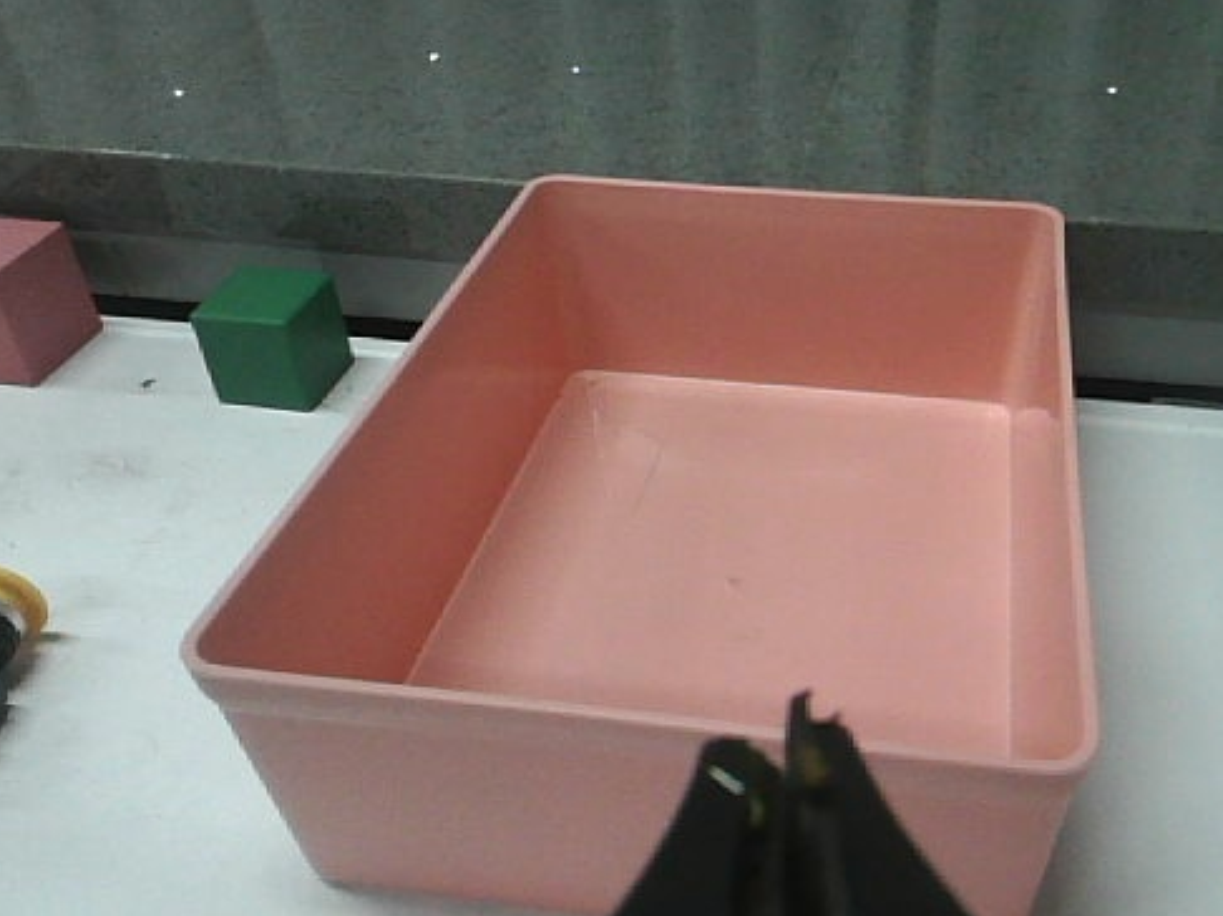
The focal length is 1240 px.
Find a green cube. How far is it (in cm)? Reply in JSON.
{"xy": [270, 328], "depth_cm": 57.1}
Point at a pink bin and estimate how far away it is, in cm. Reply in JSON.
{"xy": [710, 454], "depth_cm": 56.4}
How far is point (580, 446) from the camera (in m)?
0.57
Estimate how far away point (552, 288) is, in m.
0.58
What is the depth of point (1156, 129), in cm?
62.2
